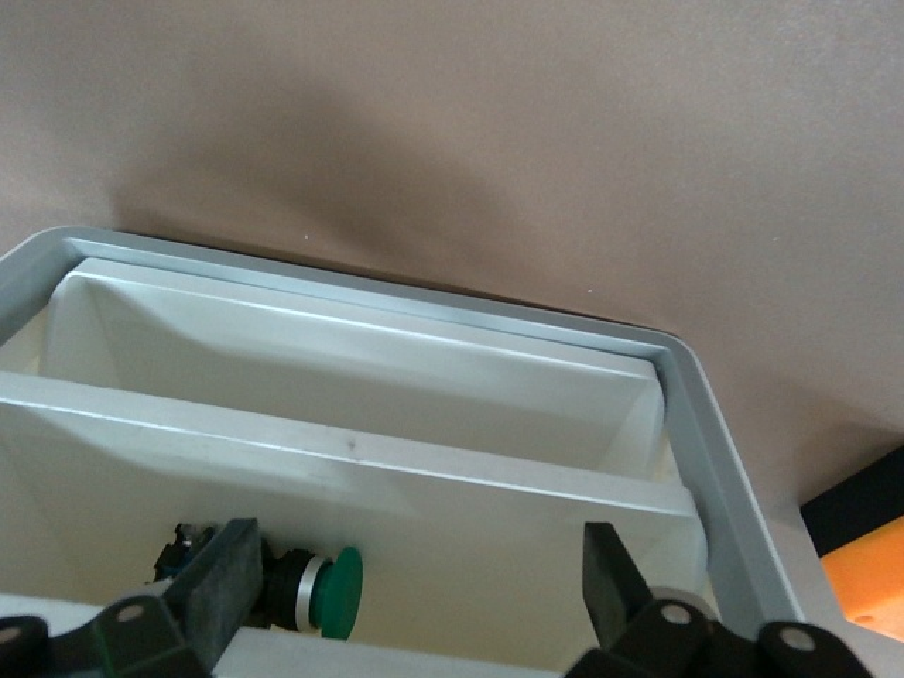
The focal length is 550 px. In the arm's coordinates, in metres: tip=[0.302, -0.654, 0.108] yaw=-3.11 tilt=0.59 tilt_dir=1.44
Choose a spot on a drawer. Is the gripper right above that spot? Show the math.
Drawer: at (367, 452)
Going straight down, the gripper lands at: (422, 552)
Gap right in the picture ≈ -0.021 m
Gap up in the picture ≈ 0.012 m
Picture right, in the arm's axes = (cos(yaw), sin(yaw)) = (cos(-3.11), sin(-3.11)) = (-1.000, -0.032)
Picture up, in the arm's axes = (-sin(yaw), cos(yaw)) = (0.032, -1.000)
Move = gap right × picture right + gap up × picture up = -0.021 × (-1.000, -0.032) + 0.012 × (0.032, -1.000) = (0.021, -0.011) m
New position = tip + move = (0.302, -0.654) + (0.021, -0.011) = (0.323, -0.665) m
Length of the move = √(0.021² + (-0.011)²) = 0.024 m
Lined up (within 0.02 m)? 0.024 ≥ 0.02, so no
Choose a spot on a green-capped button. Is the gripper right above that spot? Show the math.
Green-capped button: at (324, 592)
Going straight down, the gripper lands at: (422, 552)
Gap right in the picture ≈ -0.042 m
Gap up in the picture ≈ -0.052 m
Picture right, in the arm's axes = (cos(yaw), sin(yaw)) = (cos(-3.11), sin(-3.11)) = (-1.000, -0.032)
Picture up, in the arm's axes = (-sin(yaw), cos(yaw)) = (0.032, -1.000)
Move = gap right × picture right + gap up × picture up = -0.042 × (-1.000, -0.032) + (-0.052) × (0.032, -1.000) = (0.040, 0.053) m
New position = tip + move = (0.302, -0.654) + (0.040, 0.053) = (0.342, -0.601) m
Length of the move = √(0.040² + 0.053²) = 0.066 m
Lined up (within 0.02 m)? 0.066 ≥ 0.02, so no
